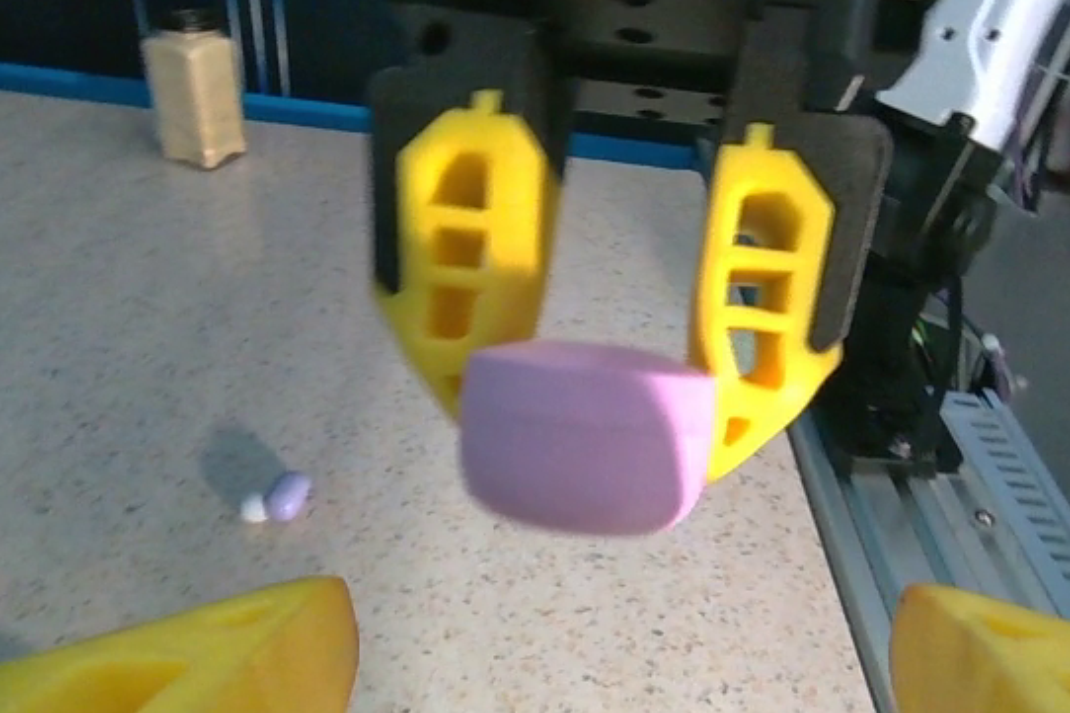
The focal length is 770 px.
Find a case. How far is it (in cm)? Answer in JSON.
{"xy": [585, 435], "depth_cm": 10.4}
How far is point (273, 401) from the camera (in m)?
0.36
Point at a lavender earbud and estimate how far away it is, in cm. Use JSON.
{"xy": [275, 500], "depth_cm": 30.4}
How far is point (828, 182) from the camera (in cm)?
12.1
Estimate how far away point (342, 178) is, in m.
0.55
